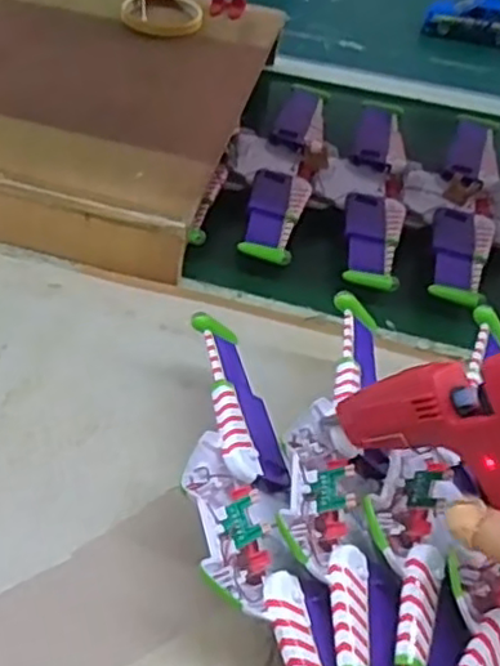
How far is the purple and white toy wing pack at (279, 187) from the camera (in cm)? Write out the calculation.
Edge pixels: (303, 88), (243, 255)
Physical size ≈ 16.9 cm
Size in pixels = √((303 − 243)² + (255 − 88)²) = 177 px
Focal length ≈ 760 px
Distance from the camera = focal length × physical size ÷ size in pixels = 760 × 16.9 ÷ 177 = 72.6 cm
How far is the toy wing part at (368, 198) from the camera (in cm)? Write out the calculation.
Edge pixels: (368, 104), (360, 287)
Physical size ≈ 17.2 cm
Size in pixels = √((368 − 360)² + (287 − 104)²) = 183 px
Distance from the camera = focal length × physical size ÷ size in pixels = 760 × 17.2 ÷ 183 = 71.4 cm
